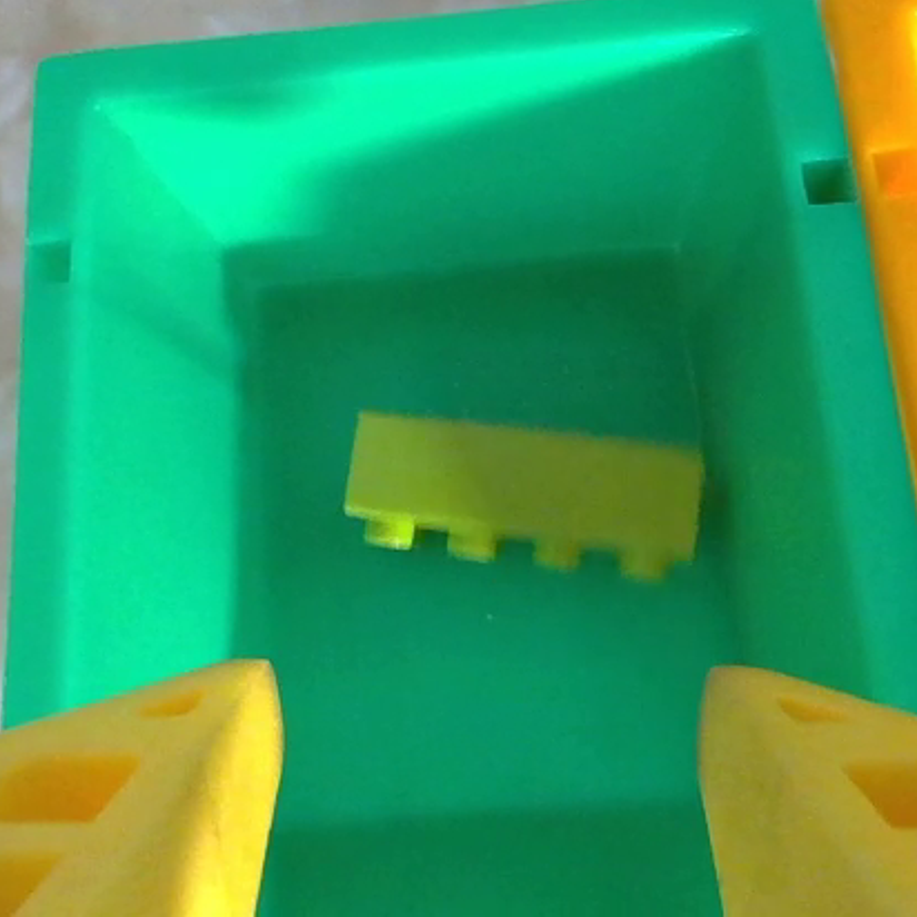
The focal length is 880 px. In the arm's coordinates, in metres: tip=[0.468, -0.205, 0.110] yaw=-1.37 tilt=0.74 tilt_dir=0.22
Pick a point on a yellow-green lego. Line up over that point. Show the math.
Yellow-green lego: at (484, 484)
Going straight down, the gripper lands at: (497, 679)
Error right in the picture ≈ -0.002 m
Error up in the picture ≈ 0.035 m
Picture right, in the arm's axes = (cos(yaw), sin(yaw)) = (cos(-1.37), sin(-1.37)) = (0.199, -0.980)
Picture up, in the arm's axes = (-sin(yaw), cos(yaw)) = (0.980, 0.199)
Move = error right · picture right + error up · picture up = -0.002 · (0.199, -0.980) + 0.035 · (0.980, 0.199) = (0.034, 0.009) m
Target = tip + move = (0.468, -0.205) + (0.034, 0.009) = (0.502, -0.196) m
Length of the move = √(0.034² + 0.009²) = 0.035 m
Lined up before the move (within 0.02 m)? 0.035 ≥ 0.02, so no
